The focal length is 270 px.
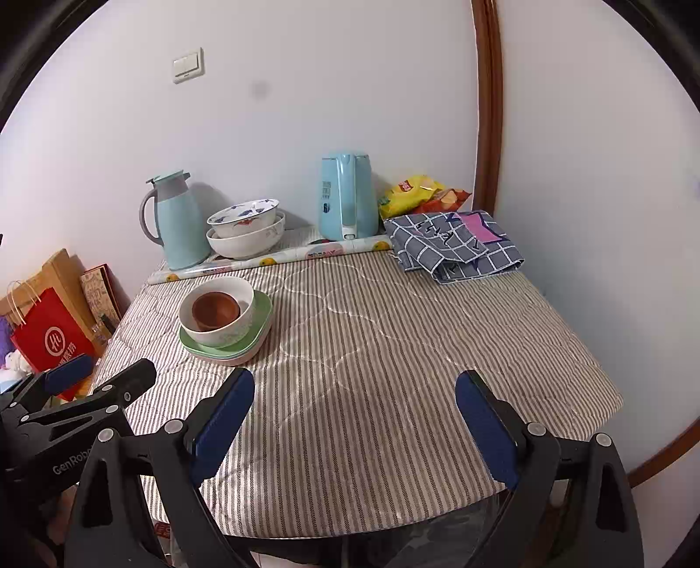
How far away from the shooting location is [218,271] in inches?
21.46

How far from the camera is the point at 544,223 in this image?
20.99 inches

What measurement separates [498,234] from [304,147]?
1.708ft

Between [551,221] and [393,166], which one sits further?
[393,166]

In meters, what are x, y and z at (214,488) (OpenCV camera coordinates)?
(-0.157, 0.214, 0.213)

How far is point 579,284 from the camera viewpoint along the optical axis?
0.447 metres

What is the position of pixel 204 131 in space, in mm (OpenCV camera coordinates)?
(-390, -428, 515)

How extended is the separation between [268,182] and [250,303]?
0.420m

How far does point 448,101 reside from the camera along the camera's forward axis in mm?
575

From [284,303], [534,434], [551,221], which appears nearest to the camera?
[534,434]

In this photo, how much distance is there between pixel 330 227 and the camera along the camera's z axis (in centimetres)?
60.3

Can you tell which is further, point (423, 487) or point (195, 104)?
point (195, 104)

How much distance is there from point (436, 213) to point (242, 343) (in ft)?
1.549

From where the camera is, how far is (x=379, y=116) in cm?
58.5

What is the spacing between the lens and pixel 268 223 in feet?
1.853

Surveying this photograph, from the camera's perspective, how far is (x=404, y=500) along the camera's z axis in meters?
0.212

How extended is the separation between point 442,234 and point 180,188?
0.612 m
